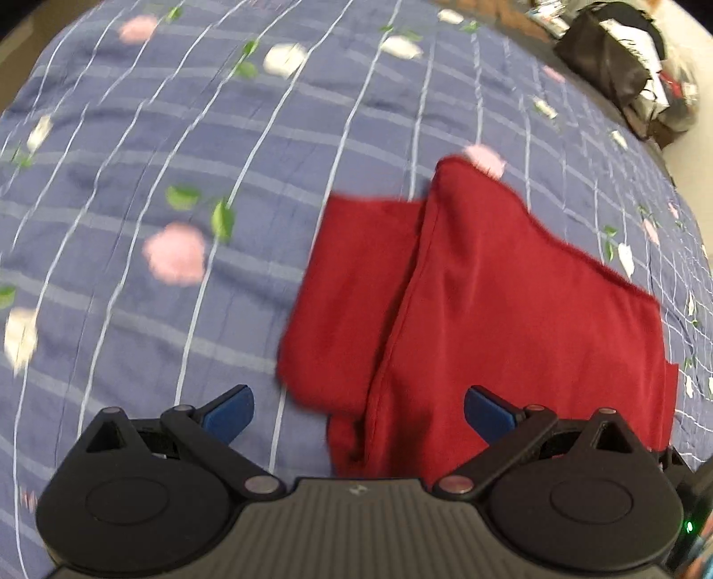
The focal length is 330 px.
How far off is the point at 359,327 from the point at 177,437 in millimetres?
133

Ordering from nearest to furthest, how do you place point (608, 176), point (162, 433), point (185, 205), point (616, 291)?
point (162, 433) < point (185, 205) < point (616, 291) < point (608, 176)

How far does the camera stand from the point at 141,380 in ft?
0.565

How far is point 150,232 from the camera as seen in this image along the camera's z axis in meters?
0.197

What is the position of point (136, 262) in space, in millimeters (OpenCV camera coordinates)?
(-155, -33, 190)

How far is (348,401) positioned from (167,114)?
284 millimetres

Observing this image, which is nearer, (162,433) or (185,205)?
(162,433)

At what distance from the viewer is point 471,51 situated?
35.1cm

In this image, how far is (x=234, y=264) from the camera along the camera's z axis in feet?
0.681

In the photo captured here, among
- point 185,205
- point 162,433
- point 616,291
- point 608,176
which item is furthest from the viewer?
point 608,176

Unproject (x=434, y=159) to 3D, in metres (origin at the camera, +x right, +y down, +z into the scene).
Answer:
(0.070, -0.141, 0.280)

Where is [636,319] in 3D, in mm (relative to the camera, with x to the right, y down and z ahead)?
(325, 11, 288)

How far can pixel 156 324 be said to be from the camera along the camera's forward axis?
185 mm

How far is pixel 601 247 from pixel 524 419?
35.8cm

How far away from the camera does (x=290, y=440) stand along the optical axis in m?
0.188

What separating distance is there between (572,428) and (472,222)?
172 millimetres

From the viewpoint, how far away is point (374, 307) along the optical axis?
0.668ft

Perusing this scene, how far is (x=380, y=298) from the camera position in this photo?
0.679ft

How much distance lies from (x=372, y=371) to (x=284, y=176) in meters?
0.159

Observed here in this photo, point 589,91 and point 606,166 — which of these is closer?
point 606,166

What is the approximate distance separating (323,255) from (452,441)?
0.139 metres

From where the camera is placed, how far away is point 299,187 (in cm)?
23.6

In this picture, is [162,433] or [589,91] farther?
[589,91]
